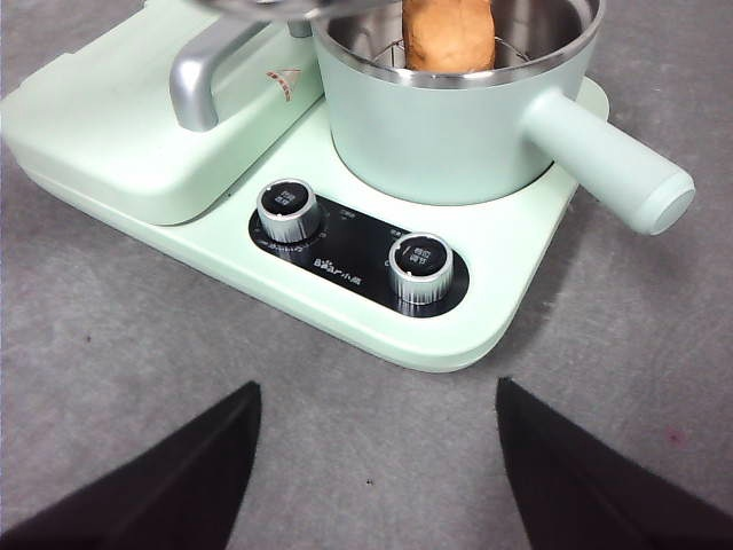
Estimate the distance between the camera and the point at 120,95. Round it.

0.33 metres

Does this frame include the black panel? Return a boolean.

true

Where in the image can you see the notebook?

not in the image

Measure the point at 638,343 to the point at 323,125, straight line. Round it.

0.24 metres

